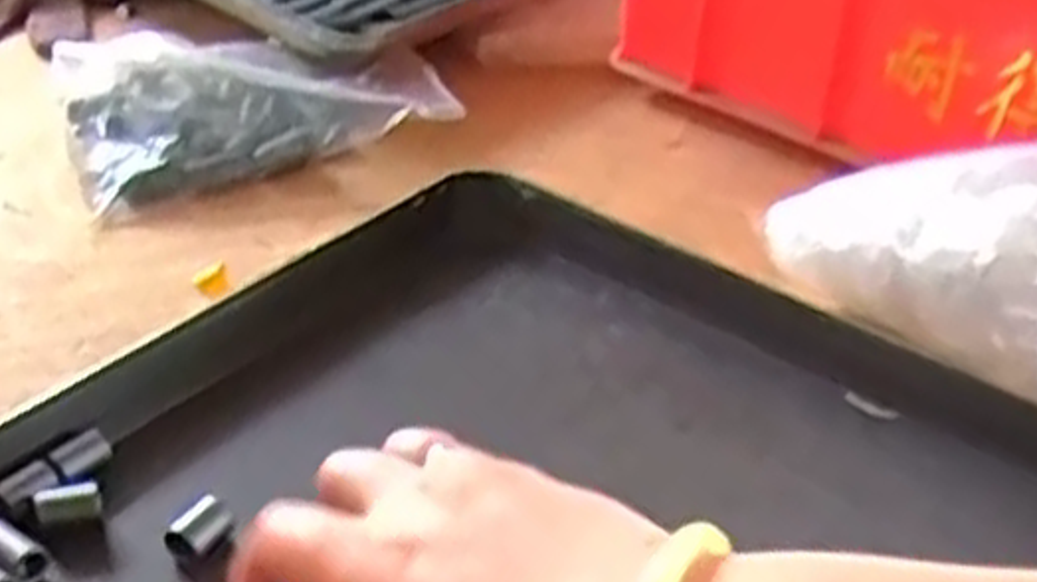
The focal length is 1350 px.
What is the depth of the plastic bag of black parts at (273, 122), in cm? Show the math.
Opposite edges: (68, 157), (427, 62)
Real span ≈ 18.0 cm
Span in pixels = √((427 - 68)² + (157 - 62)²) = 371 px
Depth = focal length · real span / span in pixels = 1350 · 18.0 / 371 = 65.5 cm
